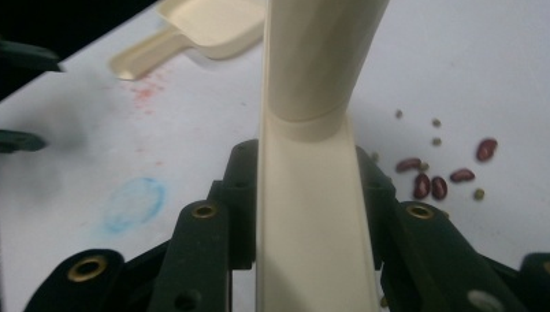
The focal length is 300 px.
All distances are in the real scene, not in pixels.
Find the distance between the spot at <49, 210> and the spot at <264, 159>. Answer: 9.4 in
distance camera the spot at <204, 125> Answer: 9.8 in
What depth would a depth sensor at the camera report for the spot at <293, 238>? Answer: 2.8 in
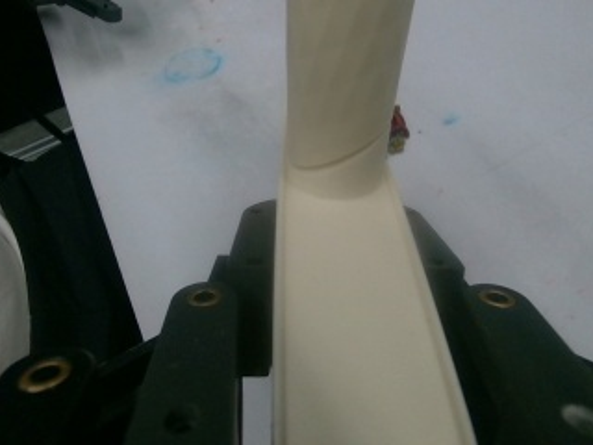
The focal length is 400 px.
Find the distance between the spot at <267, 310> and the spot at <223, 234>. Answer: 6.5 in
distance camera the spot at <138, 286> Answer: 8.9 in
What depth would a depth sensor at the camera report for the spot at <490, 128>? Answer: 10.2 in
